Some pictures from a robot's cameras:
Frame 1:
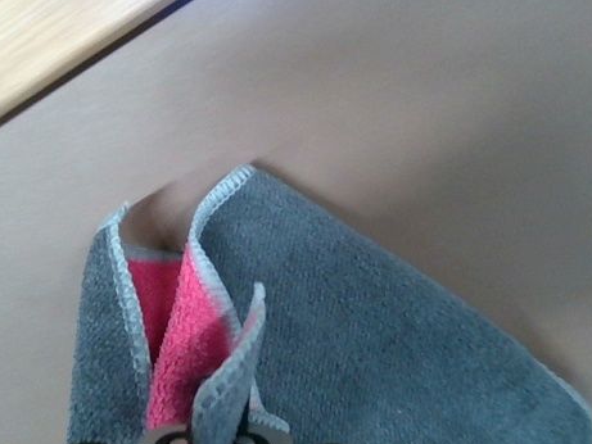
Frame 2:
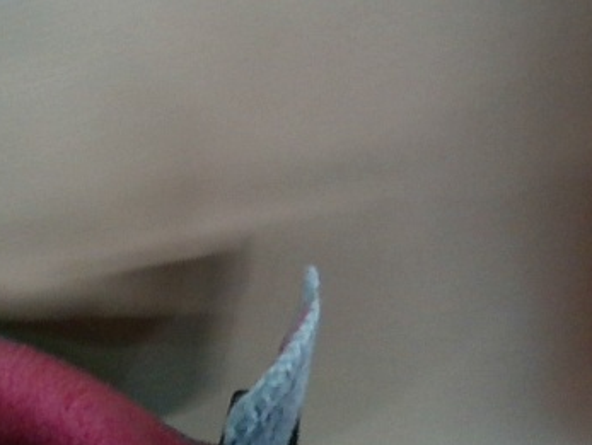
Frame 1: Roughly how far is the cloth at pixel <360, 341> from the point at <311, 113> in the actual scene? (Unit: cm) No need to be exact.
That's roughly 9 centimeters.
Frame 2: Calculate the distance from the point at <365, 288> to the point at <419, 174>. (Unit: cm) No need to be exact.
About 4 centimeters, straight-line.
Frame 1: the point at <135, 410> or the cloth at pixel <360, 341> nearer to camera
The nearer one is the point at <135, 410>.
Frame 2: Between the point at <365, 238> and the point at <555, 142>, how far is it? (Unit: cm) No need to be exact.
5 centimeters or so.
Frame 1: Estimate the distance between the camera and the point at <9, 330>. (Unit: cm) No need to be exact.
I'd estimate 19 centimeters.
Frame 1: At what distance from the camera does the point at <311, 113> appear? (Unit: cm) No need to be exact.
I'd estimate 17 centimeters.
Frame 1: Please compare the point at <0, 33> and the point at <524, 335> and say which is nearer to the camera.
Going with the point at <0, 33>.
